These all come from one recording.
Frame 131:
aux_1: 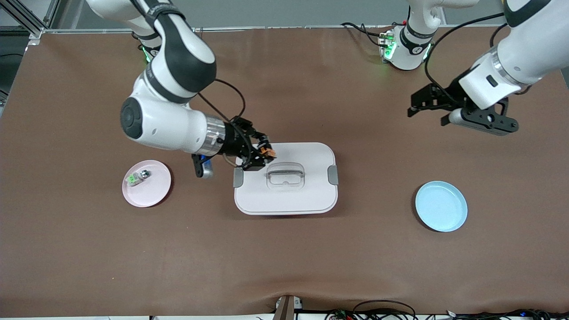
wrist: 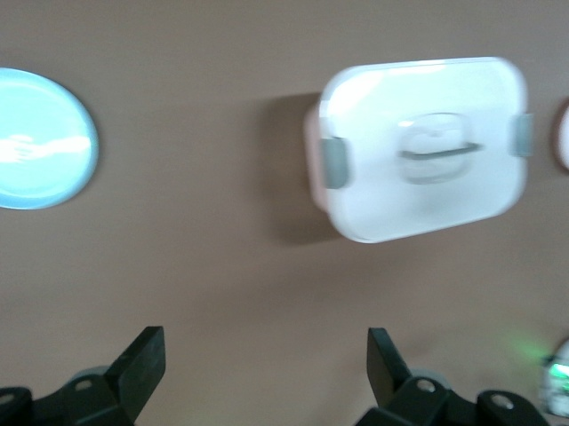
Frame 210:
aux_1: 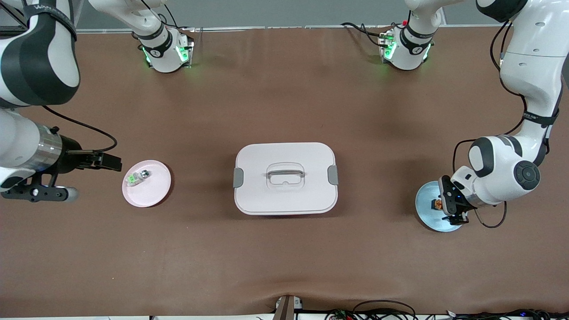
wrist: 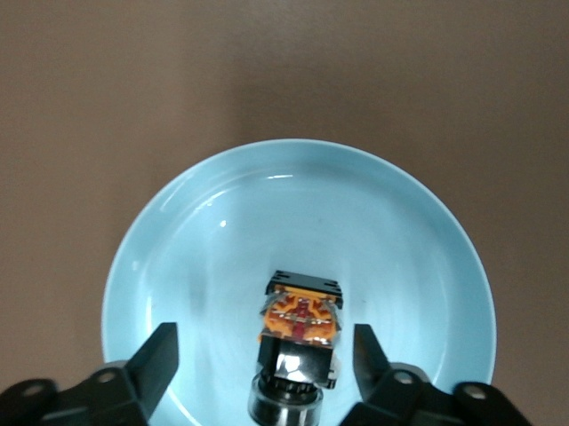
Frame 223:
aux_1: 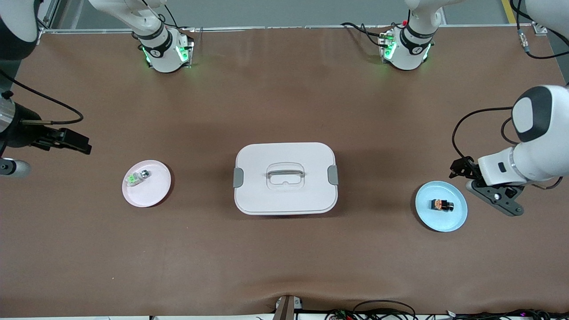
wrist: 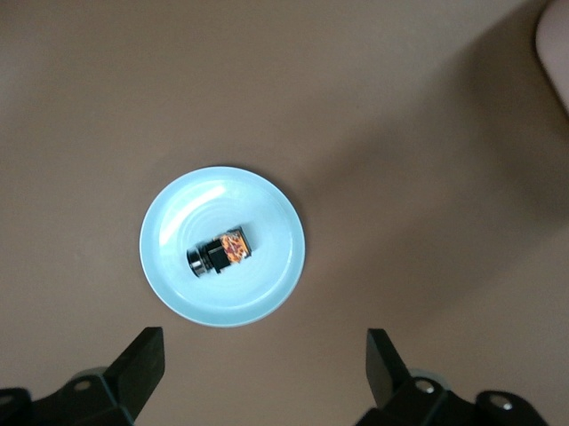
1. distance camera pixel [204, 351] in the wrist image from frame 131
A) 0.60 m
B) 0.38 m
A)
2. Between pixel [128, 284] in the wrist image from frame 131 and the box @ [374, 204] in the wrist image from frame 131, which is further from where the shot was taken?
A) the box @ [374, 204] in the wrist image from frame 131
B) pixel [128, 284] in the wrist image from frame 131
B)
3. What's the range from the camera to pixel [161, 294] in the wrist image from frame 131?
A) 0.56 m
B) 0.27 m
A)
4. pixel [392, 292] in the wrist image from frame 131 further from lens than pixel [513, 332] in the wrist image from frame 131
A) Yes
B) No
B)
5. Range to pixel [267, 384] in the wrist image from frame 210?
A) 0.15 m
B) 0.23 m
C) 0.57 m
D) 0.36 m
A)
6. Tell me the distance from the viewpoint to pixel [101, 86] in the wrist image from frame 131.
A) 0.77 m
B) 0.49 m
B)
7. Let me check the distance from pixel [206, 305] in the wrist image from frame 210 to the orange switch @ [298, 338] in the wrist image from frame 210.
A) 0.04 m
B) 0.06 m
B)
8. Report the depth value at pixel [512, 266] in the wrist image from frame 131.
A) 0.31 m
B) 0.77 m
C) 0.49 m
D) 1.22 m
B)
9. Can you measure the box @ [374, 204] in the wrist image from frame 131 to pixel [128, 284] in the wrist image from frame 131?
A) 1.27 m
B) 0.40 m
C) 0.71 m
B)
